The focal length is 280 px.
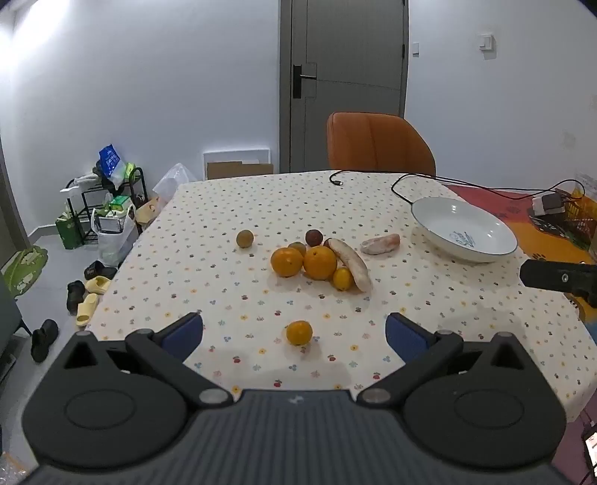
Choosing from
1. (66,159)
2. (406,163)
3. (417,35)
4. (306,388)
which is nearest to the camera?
(306,388)

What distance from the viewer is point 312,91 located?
1615mm

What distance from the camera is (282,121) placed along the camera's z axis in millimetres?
1705

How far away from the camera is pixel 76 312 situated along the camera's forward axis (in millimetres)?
1196

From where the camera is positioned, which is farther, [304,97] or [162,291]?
[304,97]

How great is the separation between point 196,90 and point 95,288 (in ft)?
4.56

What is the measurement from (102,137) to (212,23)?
1109 mm

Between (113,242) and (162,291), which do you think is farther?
(113,242)

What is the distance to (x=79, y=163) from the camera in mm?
1597

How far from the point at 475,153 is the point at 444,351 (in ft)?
4.68

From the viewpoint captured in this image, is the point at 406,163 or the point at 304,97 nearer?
the point at 406,163

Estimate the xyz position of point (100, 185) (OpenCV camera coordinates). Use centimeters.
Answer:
(-140.7, -46.4, 160.3)

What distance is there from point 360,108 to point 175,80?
4.142ft

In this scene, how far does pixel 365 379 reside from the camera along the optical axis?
8.87 inches

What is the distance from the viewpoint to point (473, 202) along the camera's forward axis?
1.984 ft

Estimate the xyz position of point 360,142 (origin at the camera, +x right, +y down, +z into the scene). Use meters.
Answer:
(0.208, -0.346, 0.834)

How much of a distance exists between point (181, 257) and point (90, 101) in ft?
6.45

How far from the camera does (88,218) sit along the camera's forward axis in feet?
5.79

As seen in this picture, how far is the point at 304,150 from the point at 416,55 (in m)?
1.06

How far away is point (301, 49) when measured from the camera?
1453 mm

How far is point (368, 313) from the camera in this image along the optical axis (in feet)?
0.97

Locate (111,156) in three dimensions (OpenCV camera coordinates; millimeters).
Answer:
(-1264, -638, 1521)

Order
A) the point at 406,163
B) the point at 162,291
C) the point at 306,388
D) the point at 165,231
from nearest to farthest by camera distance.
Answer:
the point at 306,388 < the point at 162,291 < the point at 165,231 < the point at 406,163
